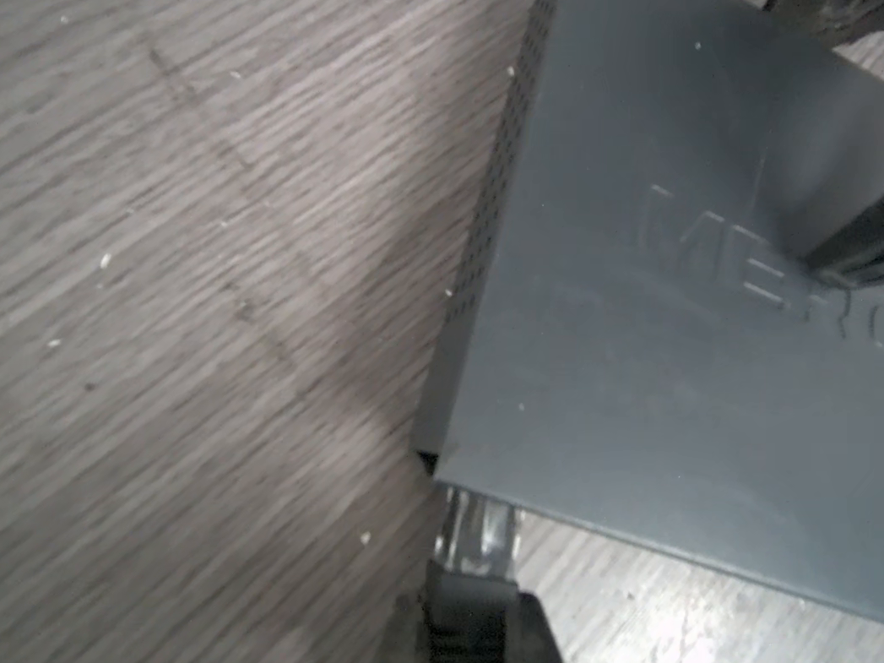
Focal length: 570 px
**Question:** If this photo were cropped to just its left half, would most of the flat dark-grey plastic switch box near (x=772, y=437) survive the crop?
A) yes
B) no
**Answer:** B)

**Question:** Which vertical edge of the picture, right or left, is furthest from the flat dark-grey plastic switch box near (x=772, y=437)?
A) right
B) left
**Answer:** B)

